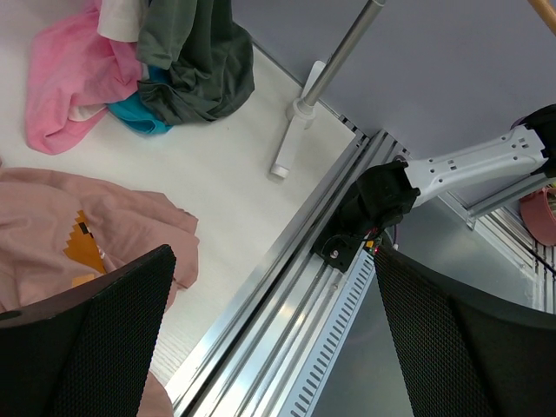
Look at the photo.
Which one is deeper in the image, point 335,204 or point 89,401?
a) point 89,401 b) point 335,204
b) point 335,204
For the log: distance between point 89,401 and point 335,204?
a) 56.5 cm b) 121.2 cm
a) 56.5 cm
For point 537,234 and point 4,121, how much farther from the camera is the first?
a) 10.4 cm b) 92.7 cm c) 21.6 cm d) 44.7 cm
d) 44.7 cm
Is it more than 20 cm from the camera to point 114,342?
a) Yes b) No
b) No
